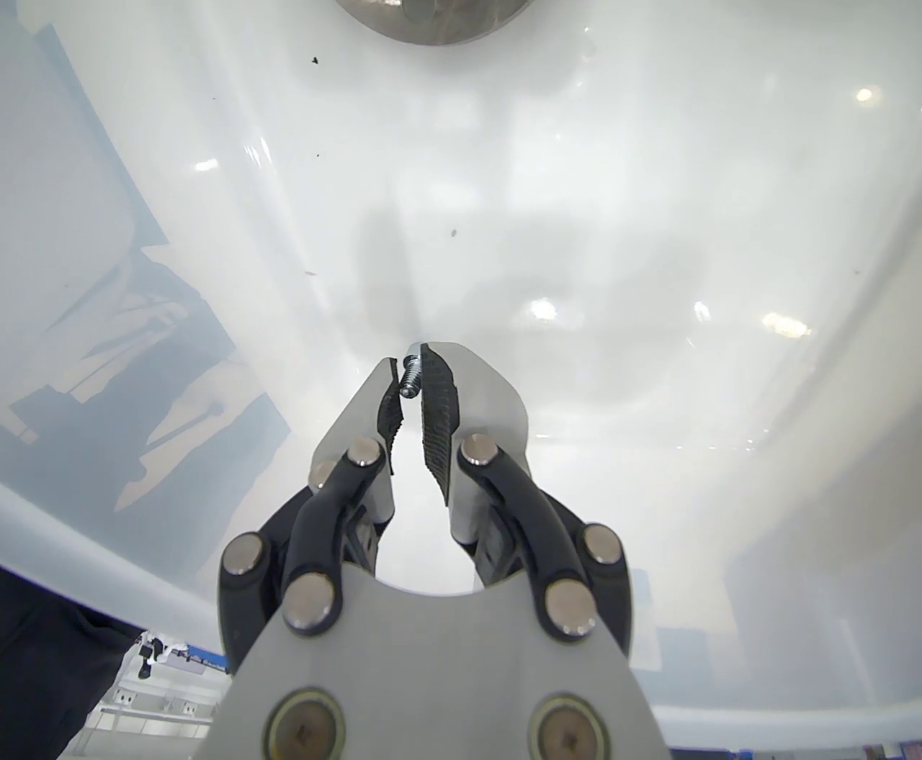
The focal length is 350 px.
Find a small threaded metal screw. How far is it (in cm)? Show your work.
Location: (410, 377)
Edges: (410, 353), (410, 399)
Size in the image = 399 - 353 = 46 px
Actual size ≈ 1.8 cm
Distance from the camera = focal length · actual size / size in the image = 350 · 1.8 / 46 = 13.7 cm
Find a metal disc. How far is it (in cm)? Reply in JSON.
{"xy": [433, 15], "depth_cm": 6.4}
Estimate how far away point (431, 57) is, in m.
0.075
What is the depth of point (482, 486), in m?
0.080
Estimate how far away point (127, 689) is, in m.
4.072
